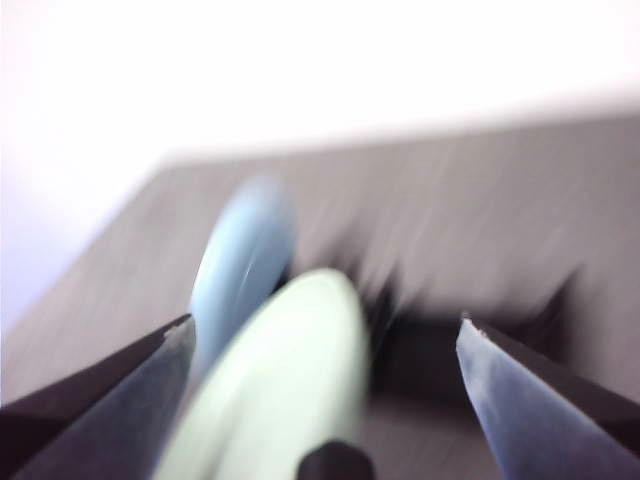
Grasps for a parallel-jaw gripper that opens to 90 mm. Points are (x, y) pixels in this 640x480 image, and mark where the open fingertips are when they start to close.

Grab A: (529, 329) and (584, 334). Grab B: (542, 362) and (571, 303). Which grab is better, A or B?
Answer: A

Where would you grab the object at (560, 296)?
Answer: [[530, 327], [583, 335]]

